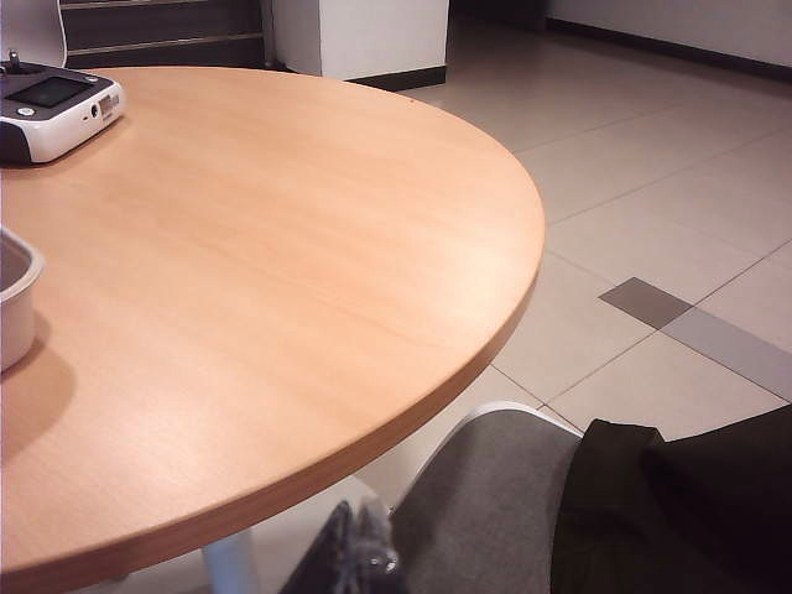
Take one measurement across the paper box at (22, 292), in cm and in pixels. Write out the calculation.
True size ≈ 6.6 cm
Endpoints: (22, 239), (22, 359)
Size in the image = 359 - 239 = 120 px
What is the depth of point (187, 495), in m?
0.246
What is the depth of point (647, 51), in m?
4.797
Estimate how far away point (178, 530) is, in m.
0.239
